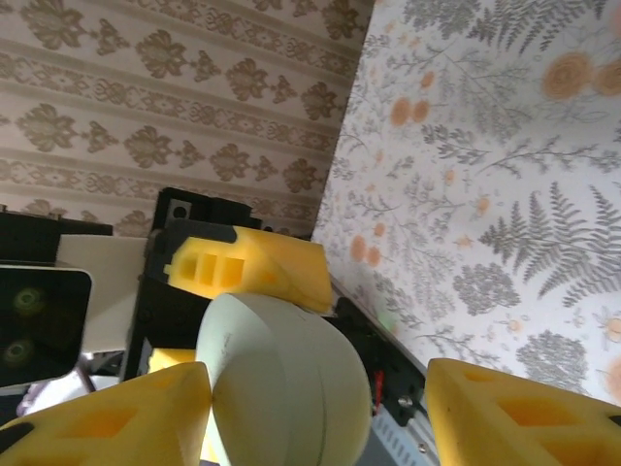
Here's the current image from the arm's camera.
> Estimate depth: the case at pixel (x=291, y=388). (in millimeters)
About 75 mm
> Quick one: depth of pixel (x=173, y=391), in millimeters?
About 74 mm
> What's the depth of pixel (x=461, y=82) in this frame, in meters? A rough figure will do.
About 0.43 m
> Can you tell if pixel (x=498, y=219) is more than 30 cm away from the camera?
Yes
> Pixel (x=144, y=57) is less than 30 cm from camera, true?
No
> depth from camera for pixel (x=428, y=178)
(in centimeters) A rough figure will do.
About 46 cm
